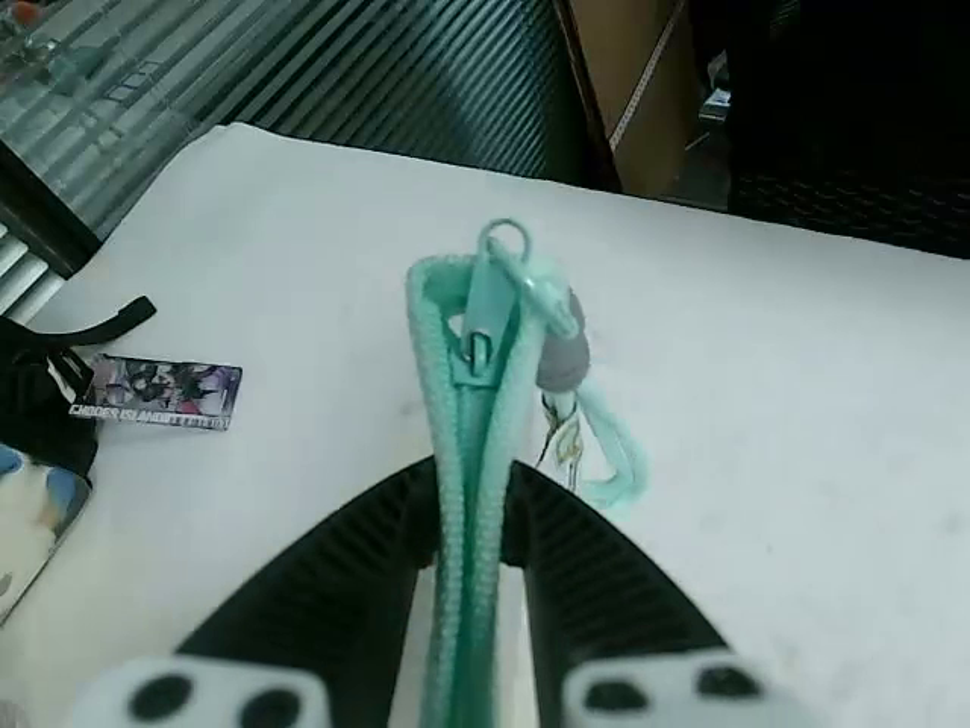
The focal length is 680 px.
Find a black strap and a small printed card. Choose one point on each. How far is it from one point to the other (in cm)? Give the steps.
Black strap: at (84, 338), depth ≈ 53.6 cm
Small printed card: at (159, 392), depth ≈ 47.0 cm
Gap across the image ≈ 10.0 cm
Depth gap = 53.6 - 47.0 = 6.6 cm
Distance = √(gap across the image² + depth gap²) = √(10.0² + 6.6²) = 12.0 cm
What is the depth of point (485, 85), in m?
1.024
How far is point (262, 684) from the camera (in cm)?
7.5
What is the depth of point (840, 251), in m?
0.421
